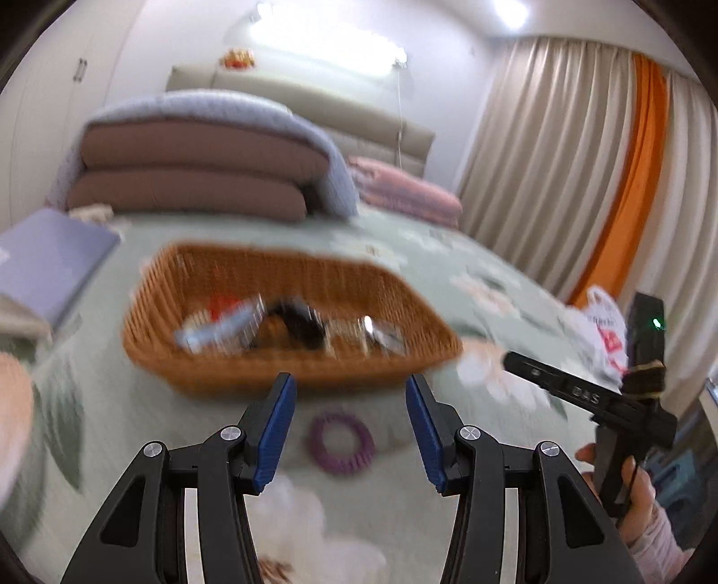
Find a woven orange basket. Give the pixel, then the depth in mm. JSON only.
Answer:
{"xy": [215, 364], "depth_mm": 146}

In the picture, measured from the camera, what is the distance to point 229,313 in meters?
0.23

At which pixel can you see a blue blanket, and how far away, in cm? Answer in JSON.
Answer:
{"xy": [338, 179], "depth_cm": 69.6}

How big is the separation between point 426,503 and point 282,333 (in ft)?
0.65

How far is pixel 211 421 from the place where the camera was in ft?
0.58

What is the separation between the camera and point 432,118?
5.965ft

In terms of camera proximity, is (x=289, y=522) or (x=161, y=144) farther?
(x=161, y=144)

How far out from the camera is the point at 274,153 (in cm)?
55.8

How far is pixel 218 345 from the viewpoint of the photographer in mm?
198

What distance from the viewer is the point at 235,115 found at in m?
0.47

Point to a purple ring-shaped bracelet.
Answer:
(341, 443)

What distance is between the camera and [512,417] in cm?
27.7

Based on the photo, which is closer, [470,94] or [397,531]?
[397,531]

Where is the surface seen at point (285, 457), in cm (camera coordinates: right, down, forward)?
(-4.9, 10.7, 17.3)

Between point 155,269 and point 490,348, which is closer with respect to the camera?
point 155,269

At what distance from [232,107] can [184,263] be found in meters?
0.45

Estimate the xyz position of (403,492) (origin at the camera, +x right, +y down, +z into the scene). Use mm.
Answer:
(38, 139, 173)

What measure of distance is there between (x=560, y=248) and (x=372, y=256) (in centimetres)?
154.4

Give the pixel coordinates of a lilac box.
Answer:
[50, 264]

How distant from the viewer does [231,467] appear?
6.5 cm

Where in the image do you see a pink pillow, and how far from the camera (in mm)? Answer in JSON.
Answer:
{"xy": [403, 188], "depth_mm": 1287}

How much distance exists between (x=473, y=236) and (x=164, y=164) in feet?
7.01
